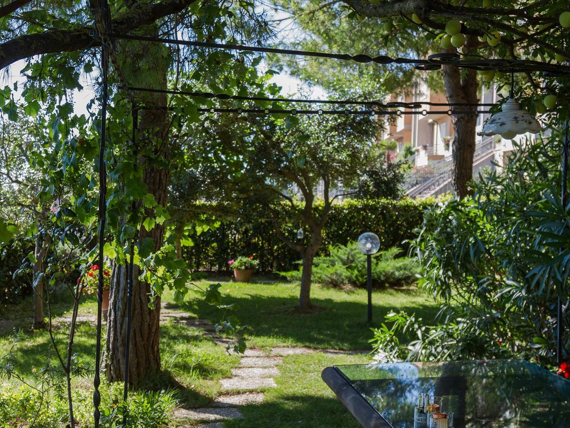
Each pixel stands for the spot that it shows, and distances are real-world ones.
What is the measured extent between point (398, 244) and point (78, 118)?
11021mm

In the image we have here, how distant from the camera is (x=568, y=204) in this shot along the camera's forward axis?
341 cm

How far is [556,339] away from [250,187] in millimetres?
4846

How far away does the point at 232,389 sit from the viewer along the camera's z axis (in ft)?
16.0

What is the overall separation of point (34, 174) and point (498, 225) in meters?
5.42

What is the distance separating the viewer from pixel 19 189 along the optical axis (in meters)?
6.59

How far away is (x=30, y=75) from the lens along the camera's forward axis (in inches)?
110

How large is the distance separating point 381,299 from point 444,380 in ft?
23.6

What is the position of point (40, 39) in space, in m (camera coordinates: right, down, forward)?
(-0.99, -0.71, 2.15)

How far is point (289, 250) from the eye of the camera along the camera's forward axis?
12.8 meters

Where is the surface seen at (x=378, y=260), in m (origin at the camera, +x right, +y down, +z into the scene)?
(2.08, 1.03, 11.75)

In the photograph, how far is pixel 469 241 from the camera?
15.2 feet

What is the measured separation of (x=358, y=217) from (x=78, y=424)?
32.0 ft

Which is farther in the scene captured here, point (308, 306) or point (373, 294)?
point (373, 294)

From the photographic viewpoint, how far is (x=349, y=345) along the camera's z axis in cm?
656

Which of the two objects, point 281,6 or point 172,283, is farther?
point 281,6

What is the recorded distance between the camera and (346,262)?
1143cm

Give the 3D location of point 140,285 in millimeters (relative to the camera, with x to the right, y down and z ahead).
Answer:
(-1265, 621, 4641)

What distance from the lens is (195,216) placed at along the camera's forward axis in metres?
7.94

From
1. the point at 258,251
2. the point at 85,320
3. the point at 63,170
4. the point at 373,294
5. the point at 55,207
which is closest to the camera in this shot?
the point at 63,170

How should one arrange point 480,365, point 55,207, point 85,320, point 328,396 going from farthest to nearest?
1. point 85,320
2. point 328,396
3. point 55,207
4. point 480,365

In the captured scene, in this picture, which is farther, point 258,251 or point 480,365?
point 258,251

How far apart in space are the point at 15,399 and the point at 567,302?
13.9 feet
